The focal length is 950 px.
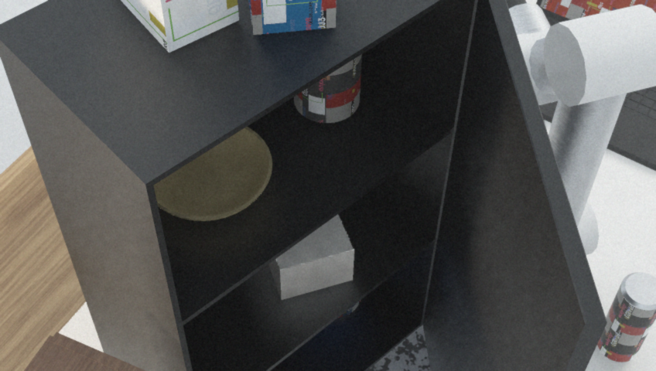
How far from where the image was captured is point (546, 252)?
656mm

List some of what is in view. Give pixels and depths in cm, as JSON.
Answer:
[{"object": "can", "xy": [629, 318], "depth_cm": 112.5}]

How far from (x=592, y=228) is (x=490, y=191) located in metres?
0.407

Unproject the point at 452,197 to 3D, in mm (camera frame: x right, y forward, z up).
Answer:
(129, 977, -12)

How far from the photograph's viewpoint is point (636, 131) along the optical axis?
1.439m

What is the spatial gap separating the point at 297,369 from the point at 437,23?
51.3 centimetres

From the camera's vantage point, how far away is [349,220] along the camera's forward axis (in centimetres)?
110.0

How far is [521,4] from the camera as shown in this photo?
111.7cm

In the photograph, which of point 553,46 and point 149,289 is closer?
point 149,289

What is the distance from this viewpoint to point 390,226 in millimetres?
1094

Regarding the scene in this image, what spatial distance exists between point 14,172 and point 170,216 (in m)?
0.473

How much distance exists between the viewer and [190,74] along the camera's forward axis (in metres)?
0.716

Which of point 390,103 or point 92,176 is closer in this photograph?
point 92,176

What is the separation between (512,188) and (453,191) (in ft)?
0.772

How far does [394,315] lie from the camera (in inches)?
48.70

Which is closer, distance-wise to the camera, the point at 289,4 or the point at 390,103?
the point at 289,4

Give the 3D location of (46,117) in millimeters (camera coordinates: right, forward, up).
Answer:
(-223, 753, 54)

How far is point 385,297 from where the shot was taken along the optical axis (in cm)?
125.5
